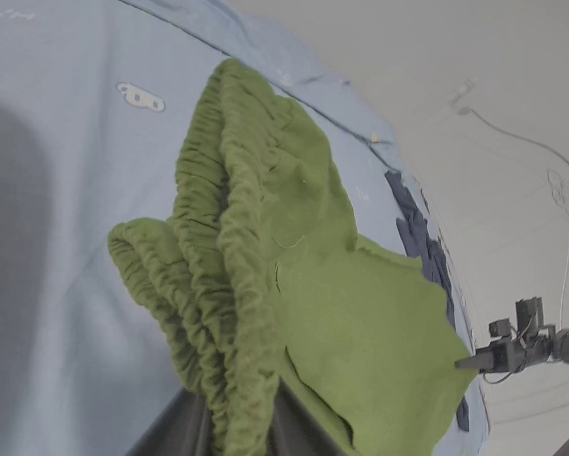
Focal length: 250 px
<question>Looking at this photo, is pixel (361, 175) farther from the camera than pixel (423, 192)? Answer in JSON.</question>
<answer>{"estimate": false}</answer>
<question>what's the real distance pixel (219, 47) to pixel (78, 322)
Report lengths in m. Answer in JSON.</question>
<answer>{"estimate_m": 0.494}</answer>
<question>For this image, is pixel (391, 94) less than 3 m away from the camera? Answer in JSON.</question>
<answer>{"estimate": true}</answer>
